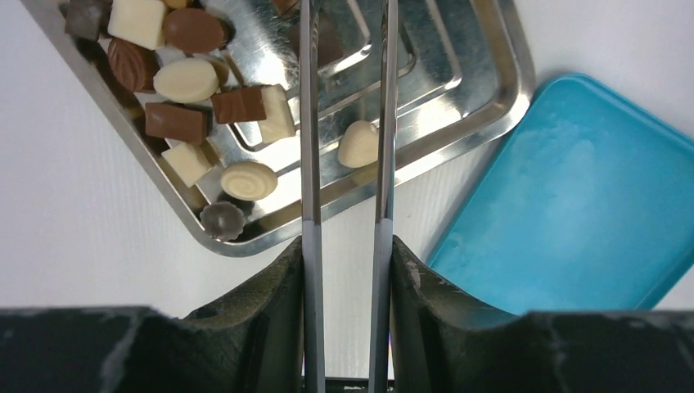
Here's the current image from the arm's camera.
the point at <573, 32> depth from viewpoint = 225 millimetres
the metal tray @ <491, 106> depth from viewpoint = 237 millimetres
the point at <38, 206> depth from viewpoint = 258 millimetres
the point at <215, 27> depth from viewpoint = 203 millimetres
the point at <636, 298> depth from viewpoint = 290 millimetres
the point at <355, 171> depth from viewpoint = 251 millimetres
